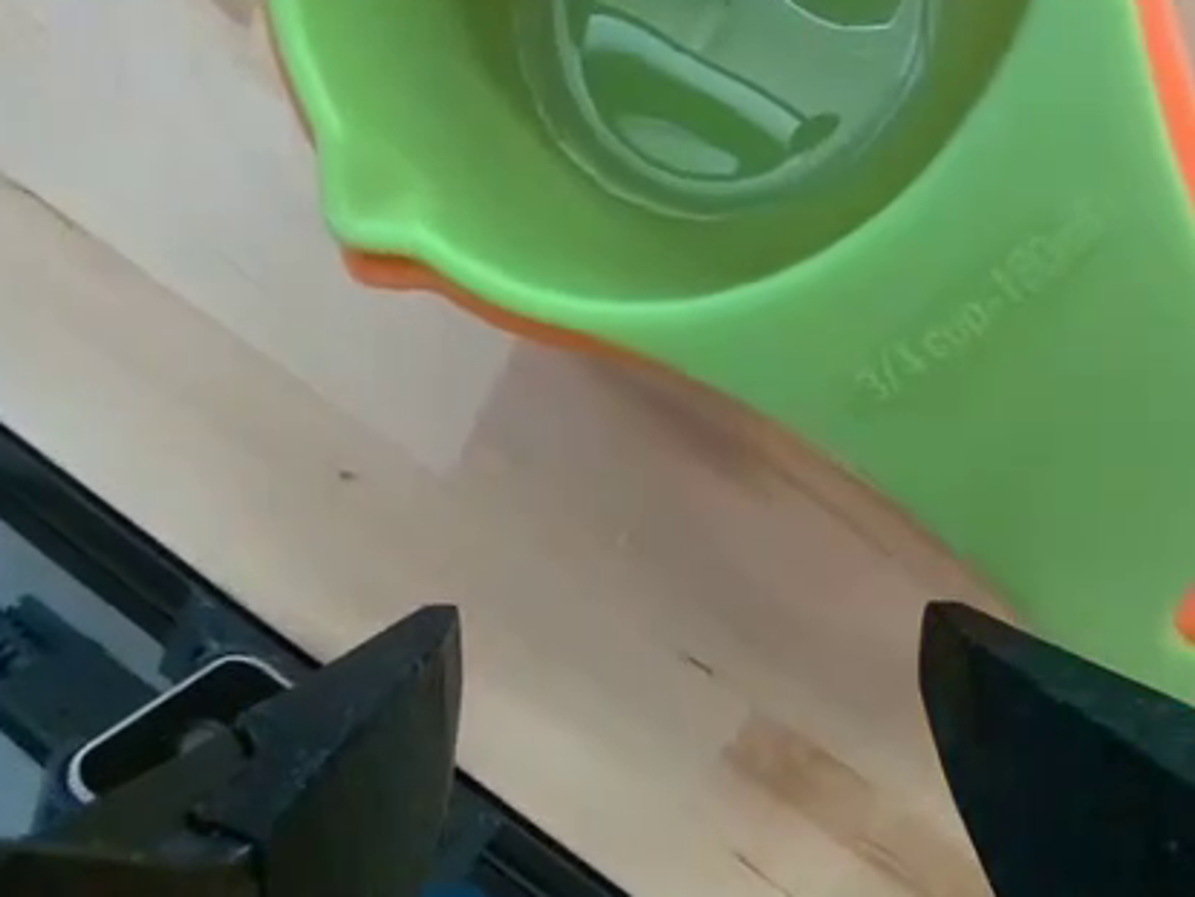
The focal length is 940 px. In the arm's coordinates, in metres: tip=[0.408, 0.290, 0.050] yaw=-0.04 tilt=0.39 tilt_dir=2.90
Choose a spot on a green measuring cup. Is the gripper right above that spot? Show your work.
Green measuring cup: at (887, 261)
Where the gripper would land: (791, 516)
Offset right in the picture: about 0.018 m
Offset up in the picture: about 0.044 m
Picture right, in the arm's axes = (cos(yaw), sin(yaw)) = (cos(-0.04), sin(-0.04)) = (0.999, -0.040)
Picture up, in the arm's axes = (-sin(yaw), cos(yaw)) = (0.040, 0.999)
Move = offset right * picture right + offset up * picture up = 0.018 * (0.999, -0.040) + 0.044 * (0.040, 0.999) = (0.020, 0.043) m
Goal = tip + move = (0.408, 0.290) + (0.020, 0.043) = (0.428, 0.333) m
Length of the move = sqrt(0.020^2 + 0.043^2) = 0.047 m
Lined up (within 0.02 m)? 0.047 >= 0.02, so no
